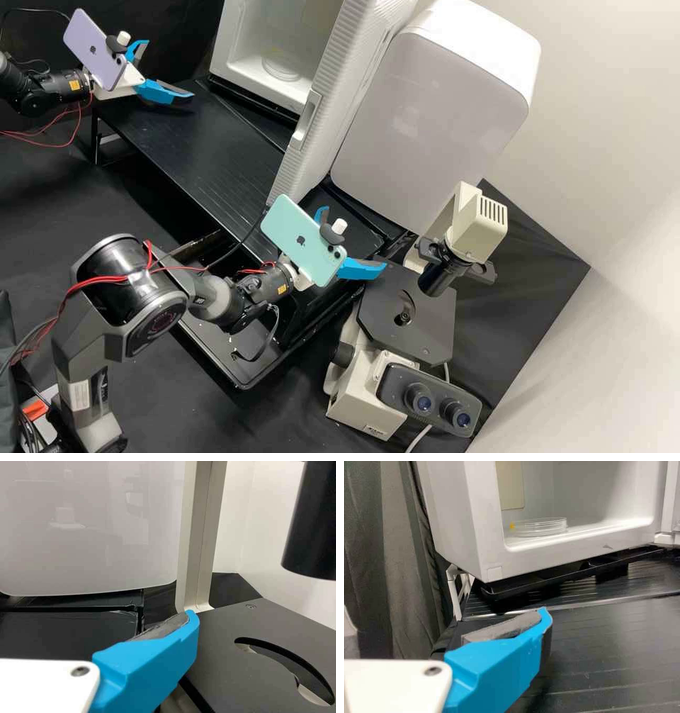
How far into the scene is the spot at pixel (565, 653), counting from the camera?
Roughly 19 centimetres.
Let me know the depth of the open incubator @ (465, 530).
I'd say 29 centimetres.
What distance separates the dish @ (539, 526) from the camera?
Depth: 36 centimetres.
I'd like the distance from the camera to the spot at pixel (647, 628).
Close to 22 centimetres.
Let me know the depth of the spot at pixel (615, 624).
The spot at pixel (615, 624) sits about 23 centimetres away.
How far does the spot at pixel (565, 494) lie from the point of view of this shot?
57 centimetres from the camera.
